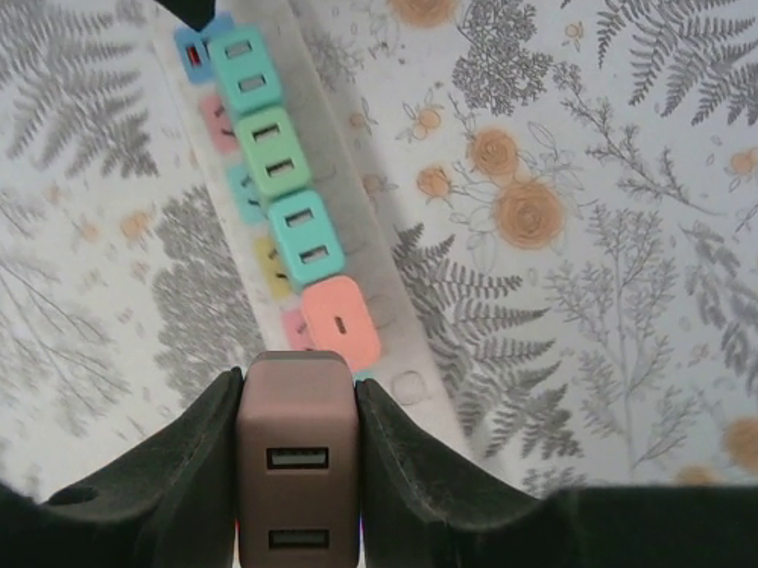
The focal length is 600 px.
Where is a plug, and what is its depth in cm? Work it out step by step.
Location: (295, 482)
Edges: (237, 467), (359, 467)
Apparent span = 359 - 237 = 122 px
Physical span: about 2.5 cm
Distance = focal length * physical span / apparent span = 600 * 2.5 / 122 = 12.3 cm
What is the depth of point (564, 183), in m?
0.346
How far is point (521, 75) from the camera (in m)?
0.353
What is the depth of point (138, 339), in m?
0.340
